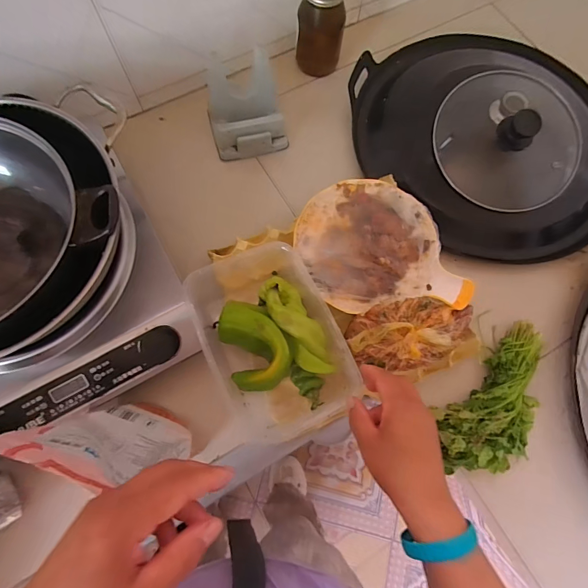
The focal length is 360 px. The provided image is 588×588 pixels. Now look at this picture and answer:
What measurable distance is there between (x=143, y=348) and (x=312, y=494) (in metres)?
0.867

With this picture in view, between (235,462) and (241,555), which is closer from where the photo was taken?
(241,555)

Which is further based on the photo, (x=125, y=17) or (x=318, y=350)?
(x=125, y=17)

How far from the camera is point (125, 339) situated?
1.431 ft

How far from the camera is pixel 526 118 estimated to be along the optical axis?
499 millimetres

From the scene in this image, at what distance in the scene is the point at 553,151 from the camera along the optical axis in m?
0.560

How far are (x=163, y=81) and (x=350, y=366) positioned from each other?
54.1 cm

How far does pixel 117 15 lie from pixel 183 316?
1.326 feet

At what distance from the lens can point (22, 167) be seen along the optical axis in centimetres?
43.0

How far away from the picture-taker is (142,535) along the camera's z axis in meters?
0.202

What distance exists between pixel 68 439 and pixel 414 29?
851 mm

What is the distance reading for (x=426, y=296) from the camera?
0.465 m

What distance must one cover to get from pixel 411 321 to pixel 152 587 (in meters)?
0.344

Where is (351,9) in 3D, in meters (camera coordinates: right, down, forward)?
(0.106, -0.522, 0.670)

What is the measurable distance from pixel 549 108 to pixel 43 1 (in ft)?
2.305

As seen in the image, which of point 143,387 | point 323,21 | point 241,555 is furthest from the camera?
point 323,21

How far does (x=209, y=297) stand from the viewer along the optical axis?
483 millimetres

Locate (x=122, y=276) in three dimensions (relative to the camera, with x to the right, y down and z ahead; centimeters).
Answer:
(-21.1, -2.2, 44.9)

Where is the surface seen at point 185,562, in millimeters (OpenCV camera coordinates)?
(-64, 158, 215)

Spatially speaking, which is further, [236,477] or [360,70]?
[360,70]

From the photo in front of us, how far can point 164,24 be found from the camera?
51.1 centimetres

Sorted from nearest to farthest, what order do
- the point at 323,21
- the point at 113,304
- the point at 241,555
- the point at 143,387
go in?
the point at 241,555, the point at 113,304, the point at 143,387, the point at 323,21

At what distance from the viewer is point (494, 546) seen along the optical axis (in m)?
0.475
